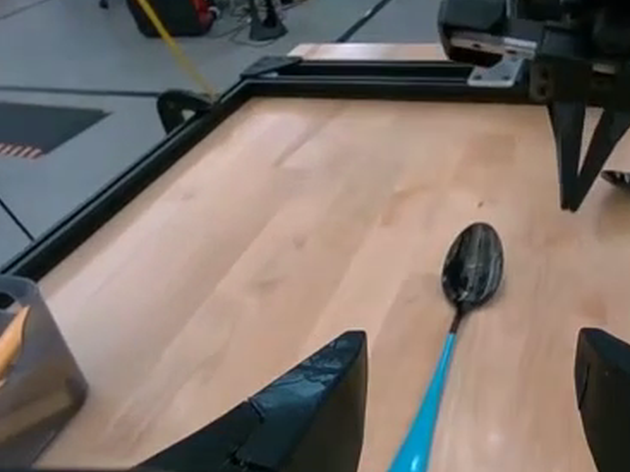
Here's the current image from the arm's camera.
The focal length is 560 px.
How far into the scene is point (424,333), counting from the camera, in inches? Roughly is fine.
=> 14 inches
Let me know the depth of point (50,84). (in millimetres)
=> 3622 millimetres
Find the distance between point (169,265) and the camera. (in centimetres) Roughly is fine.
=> 48 centimetres
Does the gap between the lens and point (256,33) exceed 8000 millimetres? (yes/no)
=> no
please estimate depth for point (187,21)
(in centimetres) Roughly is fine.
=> 392 centimetres
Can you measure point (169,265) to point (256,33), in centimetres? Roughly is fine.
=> 346 centimetres
